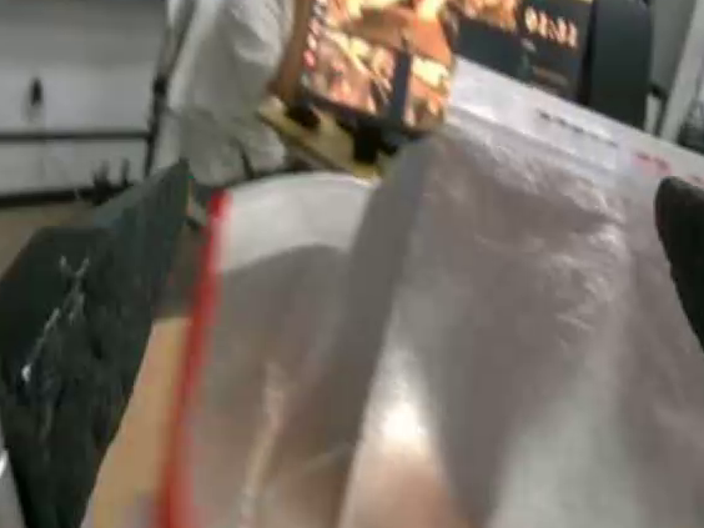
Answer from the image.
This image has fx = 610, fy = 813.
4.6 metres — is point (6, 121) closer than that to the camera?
yes
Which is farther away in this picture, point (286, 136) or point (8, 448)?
point (286, 136)
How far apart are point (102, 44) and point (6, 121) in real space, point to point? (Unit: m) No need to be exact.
0.5
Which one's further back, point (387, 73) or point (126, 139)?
point (126, 139)
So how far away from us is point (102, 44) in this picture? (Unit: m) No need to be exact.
2.7
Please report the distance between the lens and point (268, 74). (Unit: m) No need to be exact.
1.7
